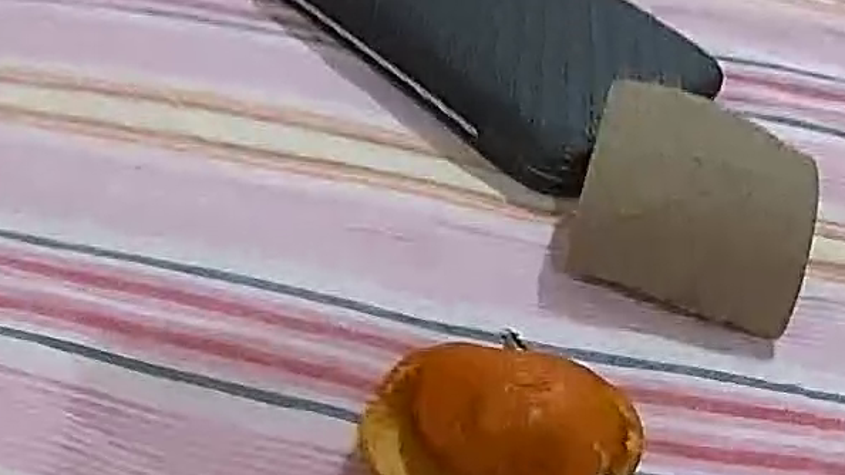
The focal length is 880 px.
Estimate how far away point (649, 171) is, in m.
0.19
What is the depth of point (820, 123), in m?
0.24
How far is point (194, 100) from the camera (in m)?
0.24
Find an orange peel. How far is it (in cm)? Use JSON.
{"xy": [501, 445], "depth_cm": 14.8}
